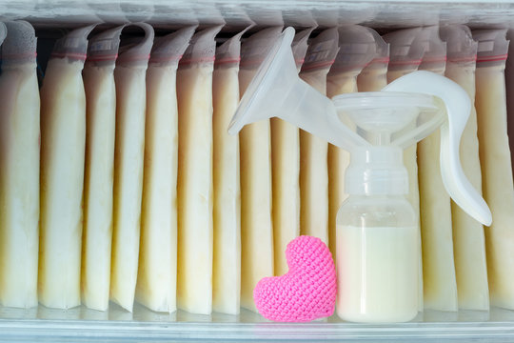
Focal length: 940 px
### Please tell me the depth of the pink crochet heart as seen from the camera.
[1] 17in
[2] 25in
2

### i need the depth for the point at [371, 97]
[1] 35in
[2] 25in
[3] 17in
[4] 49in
2

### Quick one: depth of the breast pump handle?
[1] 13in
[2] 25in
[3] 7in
2

